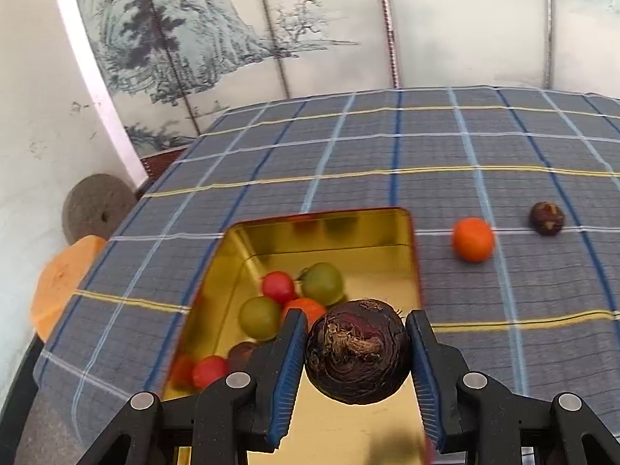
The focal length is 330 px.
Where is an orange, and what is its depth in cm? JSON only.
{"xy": [472, 233], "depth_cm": 27.1}
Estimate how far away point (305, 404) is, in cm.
21.5
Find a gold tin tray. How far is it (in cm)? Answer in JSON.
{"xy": [342, 459], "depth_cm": 18.1}
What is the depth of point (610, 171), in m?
0.351
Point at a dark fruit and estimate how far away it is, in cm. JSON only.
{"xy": [360, 346], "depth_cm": 9.2}
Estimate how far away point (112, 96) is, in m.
1.243
